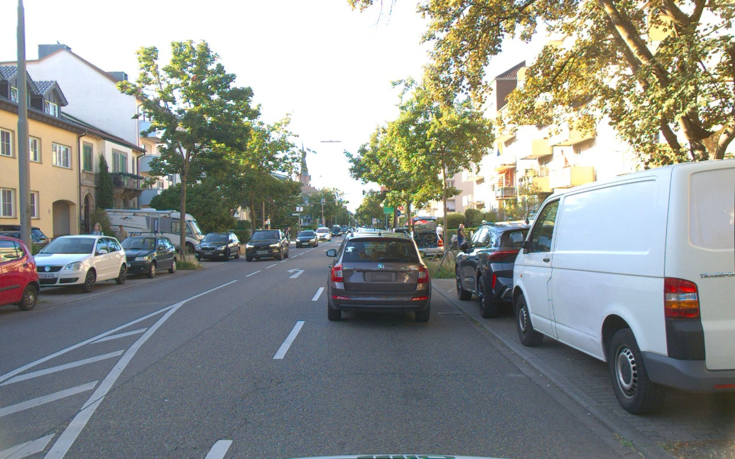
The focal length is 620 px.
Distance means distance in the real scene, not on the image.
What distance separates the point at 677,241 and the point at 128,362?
5896 millimetres

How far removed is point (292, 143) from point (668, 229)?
4293 centimetres

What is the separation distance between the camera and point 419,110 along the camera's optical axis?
21.6m

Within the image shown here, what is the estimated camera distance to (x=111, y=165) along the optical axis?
4471cm

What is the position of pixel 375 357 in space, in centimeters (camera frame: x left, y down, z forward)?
(-3, 153, 753)

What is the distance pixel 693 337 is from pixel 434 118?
669 inches

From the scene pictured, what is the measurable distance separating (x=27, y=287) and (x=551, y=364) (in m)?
10.8

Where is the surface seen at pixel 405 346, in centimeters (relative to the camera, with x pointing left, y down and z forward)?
(-43, 153, 819)

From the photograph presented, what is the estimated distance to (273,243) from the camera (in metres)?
32.2

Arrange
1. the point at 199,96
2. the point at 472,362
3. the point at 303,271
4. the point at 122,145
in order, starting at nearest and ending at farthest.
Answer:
the point at 472,362 < the point at 303,271 < the point at 199,96 < the point at 122,145

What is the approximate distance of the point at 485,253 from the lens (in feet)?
34.2

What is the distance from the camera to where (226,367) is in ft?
22.5

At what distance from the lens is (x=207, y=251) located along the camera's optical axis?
105ft

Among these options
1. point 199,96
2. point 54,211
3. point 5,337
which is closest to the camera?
point 5,337

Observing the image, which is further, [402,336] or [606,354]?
[402,336]

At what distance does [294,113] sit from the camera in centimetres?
4267

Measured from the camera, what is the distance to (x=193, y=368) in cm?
690

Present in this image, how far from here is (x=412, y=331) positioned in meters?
9.51

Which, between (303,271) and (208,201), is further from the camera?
(208,201)

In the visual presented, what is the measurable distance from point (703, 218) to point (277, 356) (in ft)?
16.2

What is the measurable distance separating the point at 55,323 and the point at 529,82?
11.6 meters

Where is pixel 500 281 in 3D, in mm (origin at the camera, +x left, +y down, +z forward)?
(-2049, 862, 9999)

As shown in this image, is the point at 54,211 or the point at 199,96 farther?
the point at 54,211
